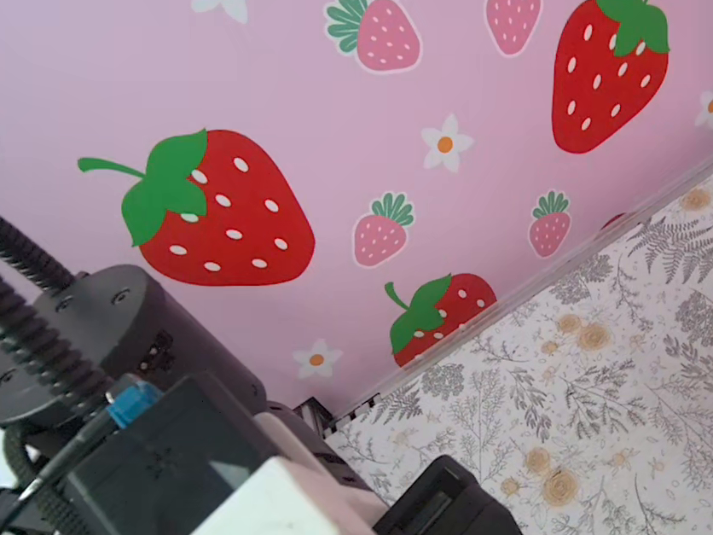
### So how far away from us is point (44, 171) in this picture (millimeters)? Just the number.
635

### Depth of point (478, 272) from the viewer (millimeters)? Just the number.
789

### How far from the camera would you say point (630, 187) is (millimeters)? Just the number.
772

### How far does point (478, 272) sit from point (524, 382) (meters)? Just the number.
0.185

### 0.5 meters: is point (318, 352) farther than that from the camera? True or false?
true

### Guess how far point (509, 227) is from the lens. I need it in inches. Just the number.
30.0

